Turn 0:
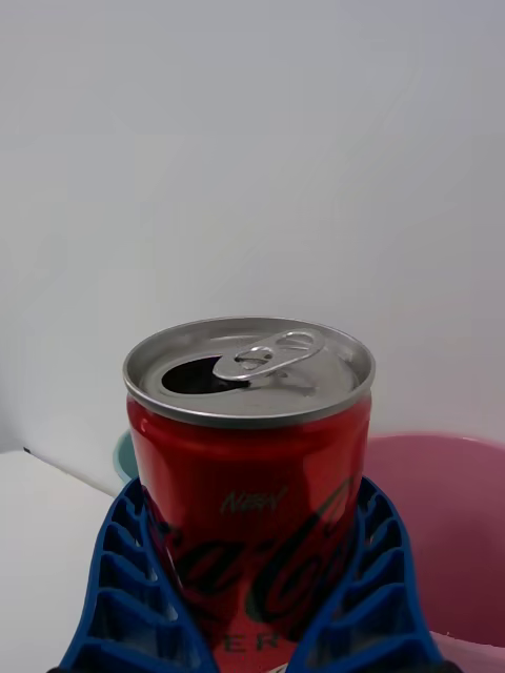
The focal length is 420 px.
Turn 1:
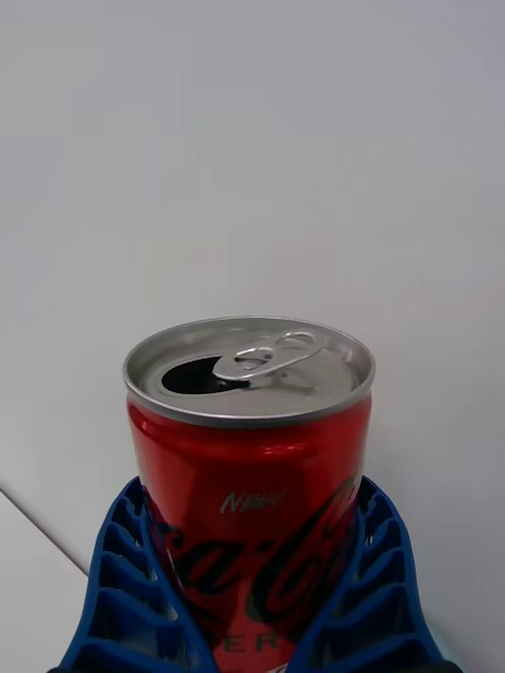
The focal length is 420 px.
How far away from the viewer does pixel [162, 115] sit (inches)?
7.6 inches
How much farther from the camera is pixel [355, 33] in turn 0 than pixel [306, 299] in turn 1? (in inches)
3.2 inches
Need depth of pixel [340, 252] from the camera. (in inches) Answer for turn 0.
12.4 inches
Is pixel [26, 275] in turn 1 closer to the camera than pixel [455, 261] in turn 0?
No
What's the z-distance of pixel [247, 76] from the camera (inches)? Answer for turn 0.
12.3 inches
